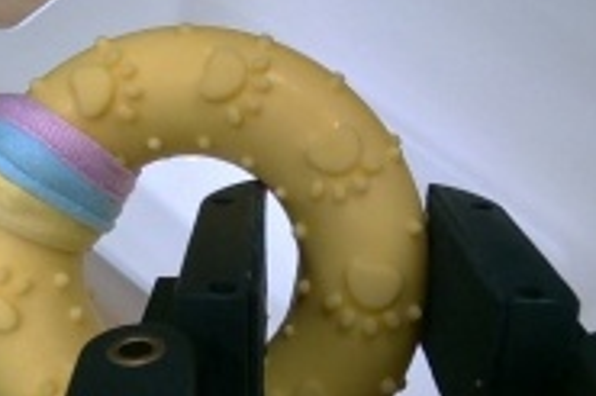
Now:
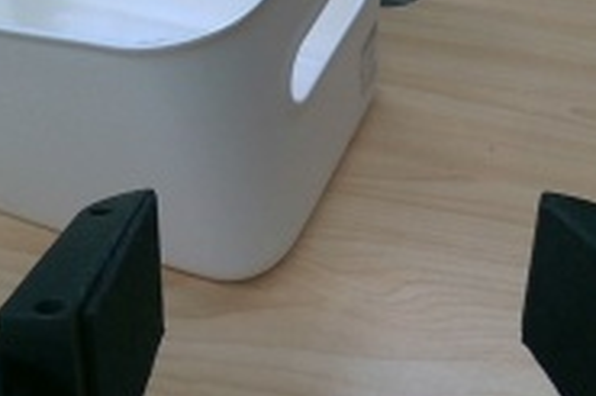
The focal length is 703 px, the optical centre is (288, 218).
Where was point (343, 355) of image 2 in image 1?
out of view
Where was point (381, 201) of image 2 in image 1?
out of view
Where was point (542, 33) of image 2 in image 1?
out of view
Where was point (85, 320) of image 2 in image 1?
on the gripper
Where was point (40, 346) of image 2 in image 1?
on the gripper
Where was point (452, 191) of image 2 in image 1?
out of view
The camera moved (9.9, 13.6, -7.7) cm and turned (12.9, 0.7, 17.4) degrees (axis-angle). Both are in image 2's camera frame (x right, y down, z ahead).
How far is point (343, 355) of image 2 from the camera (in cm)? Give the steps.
Same point in image 1: out of view, so can't triangulate
Estimated depth ≈ 30.3 cm
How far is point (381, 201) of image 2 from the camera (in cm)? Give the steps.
Same point in image 1: out of view, so can't triangulate
Estimated depth ≈ 35.1 cm
